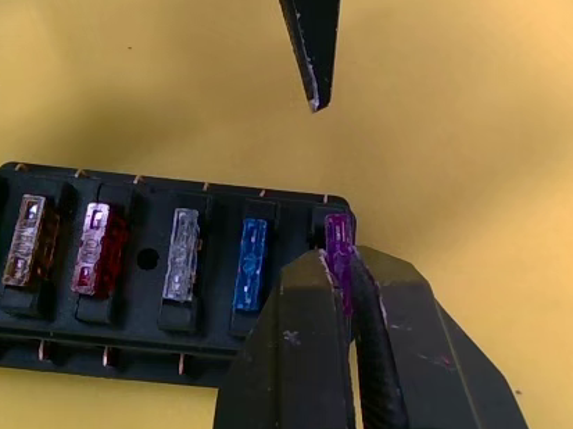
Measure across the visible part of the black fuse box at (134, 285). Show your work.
Physical span ~ 5.0 cm
Endpoints: (125, 377), (145, 177)
Span in the image = sqrt((145 - 125)**2 + (377 - 177)**2) = 201 px
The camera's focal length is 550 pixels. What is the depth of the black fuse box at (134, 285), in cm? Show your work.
Depth = focal length * physical span / span in the image = 550 * 5.0 / 201 = 13.7 cm
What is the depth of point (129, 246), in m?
0.131
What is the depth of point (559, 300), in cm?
15.2
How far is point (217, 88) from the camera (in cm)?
16.2
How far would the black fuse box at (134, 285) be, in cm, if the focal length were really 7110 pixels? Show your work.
Depth = focal length * physical span / span in the image = 7110 * 5.0 / 201 = 176.9 cm
